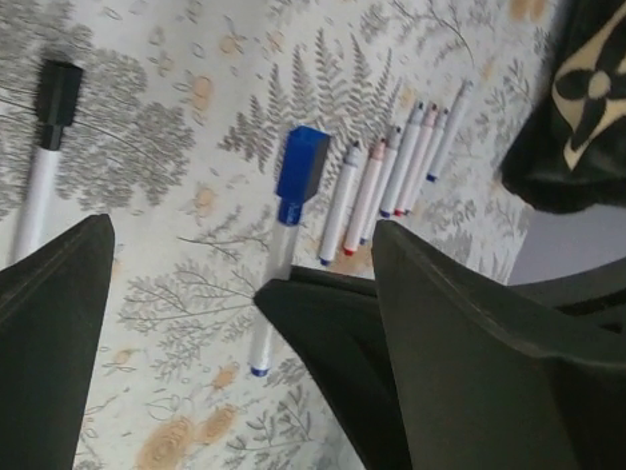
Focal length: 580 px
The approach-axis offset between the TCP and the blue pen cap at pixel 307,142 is 0.041 meters.
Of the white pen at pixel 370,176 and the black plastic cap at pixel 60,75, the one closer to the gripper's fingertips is the black plastic cap.
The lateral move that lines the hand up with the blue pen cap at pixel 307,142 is 0.019 meters to the right.
